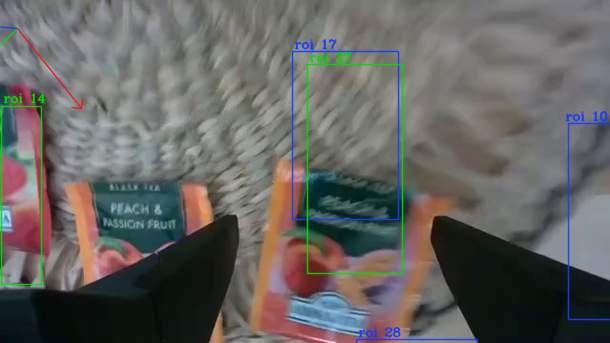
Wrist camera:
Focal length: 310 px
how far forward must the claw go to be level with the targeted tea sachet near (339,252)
0.005 metres
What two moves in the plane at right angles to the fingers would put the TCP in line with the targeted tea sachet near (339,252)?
Right by 0.002 metres, down by 0.015 metres
